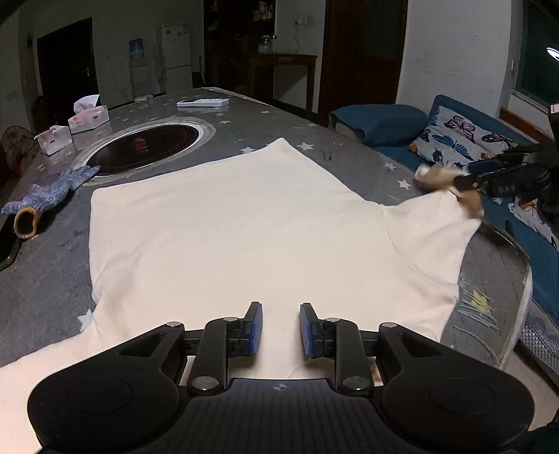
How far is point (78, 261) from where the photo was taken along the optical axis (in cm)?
20.0

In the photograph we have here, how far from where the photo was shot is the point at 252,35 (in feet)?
8.636

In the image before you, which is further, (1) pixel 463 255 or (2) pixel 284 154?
(2) pixel 284 154

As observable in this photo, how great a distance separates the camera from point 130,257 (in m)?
0.199

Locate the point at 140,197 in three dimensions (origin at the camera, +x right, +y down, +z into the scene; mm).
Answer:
(-163, -55, 266)

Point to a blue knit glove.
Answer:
(49, 191)

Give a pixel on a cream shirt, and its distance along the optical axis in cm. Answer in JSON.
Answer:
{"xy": [227, 226], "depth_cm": 23.5}

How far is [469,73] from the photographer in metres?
1.036

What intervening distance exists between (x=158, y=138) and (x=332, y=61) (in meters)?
2.206

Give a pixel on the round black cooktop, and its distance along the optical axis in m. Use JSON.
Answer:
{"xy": [144, 149], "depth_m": 0.411}

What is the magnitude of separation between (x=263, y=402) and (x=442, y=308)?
173 mm

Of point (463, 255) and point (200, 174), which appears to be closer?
point (463, 255)

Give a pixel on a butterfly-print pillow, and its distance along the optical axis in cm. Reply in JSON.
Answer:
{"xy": [457, 136], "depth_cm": 111.7}

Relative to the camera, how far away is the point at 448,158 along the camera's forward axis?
1.096 metres

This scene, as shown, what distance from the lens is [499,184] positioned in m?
0.197

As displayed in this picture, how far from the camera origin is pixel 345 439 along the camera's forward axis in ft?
0.134

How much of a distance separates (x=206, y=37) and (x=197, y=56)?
0.419 meters

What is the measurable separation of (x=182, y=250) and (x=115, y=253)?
0.066 metres

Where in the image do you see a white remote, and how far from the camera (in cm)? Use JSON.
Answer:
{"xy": [202, 102], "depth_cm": 60.2}

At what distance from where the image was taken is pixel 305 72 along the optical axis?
7.345 ft

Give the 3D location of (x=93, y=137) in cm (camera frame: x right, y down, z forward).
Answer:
(-48.7, -28.0, 50.1)

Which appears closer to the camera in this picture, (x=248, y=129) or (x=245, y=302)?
(x=245, y=302)

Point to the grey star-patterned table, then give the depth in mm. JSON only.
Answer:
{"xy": [245, 115], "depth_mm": 532}
